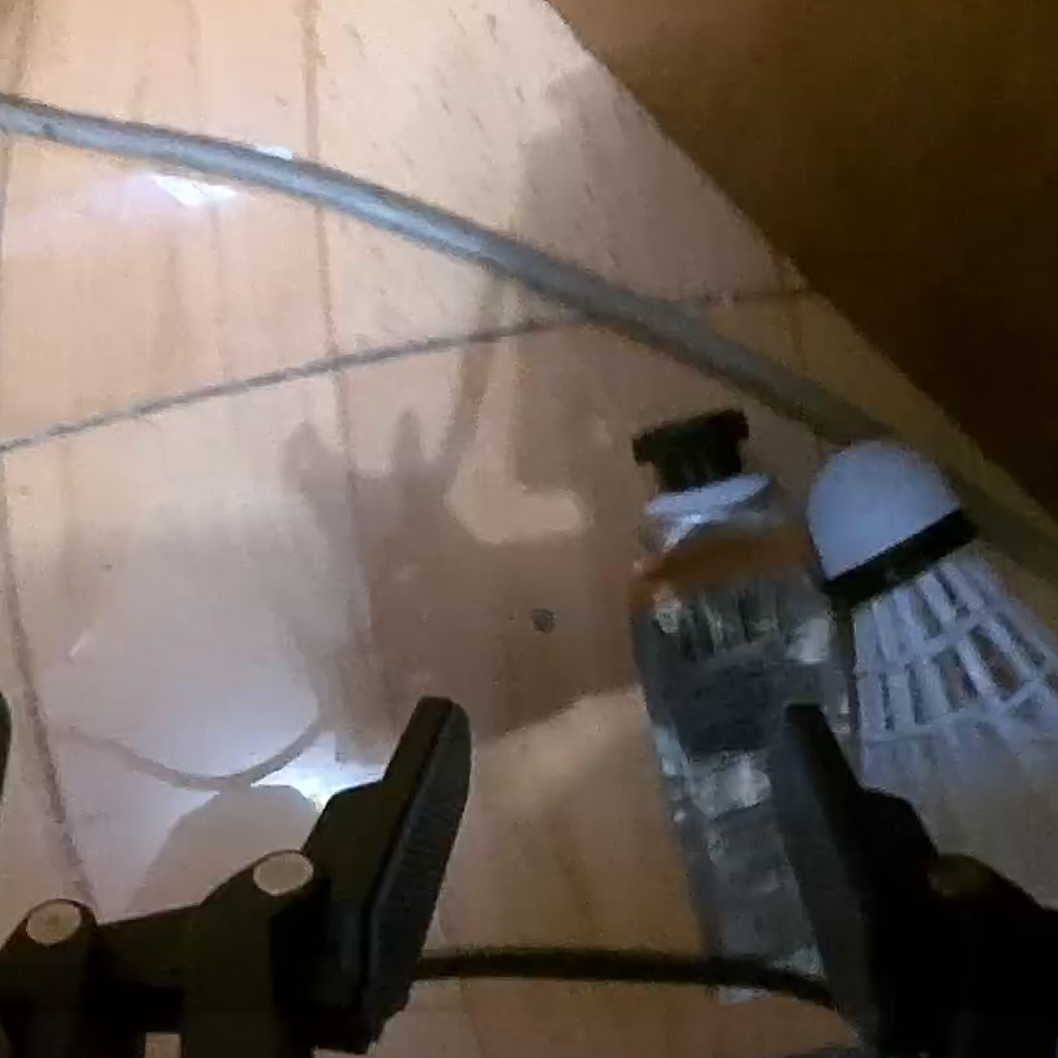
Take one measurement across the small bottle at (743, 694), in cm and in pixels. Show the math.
Physical size ≈ 3.3 cm
Edge pixels: (648, 714), (845, 673)
Size in pixels = √((845 − 648)² + (714 − 673)²) = 201 px
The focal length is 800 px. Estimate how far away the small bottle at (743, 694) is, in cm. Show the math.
Distance = focal length × physical size / size in pixels = 800 × 3.3 / 201 = 13.1 cm
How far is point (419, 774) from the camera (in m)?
0.100
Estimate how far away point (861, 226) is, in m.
0.105
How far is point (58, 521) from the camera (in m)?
0.126
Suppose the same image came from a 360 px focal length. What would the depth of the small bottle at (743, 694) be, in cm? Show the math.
Distance = focal length × physical size / size in pixels = 360 × 3.3 / 201 = 5.9 cm
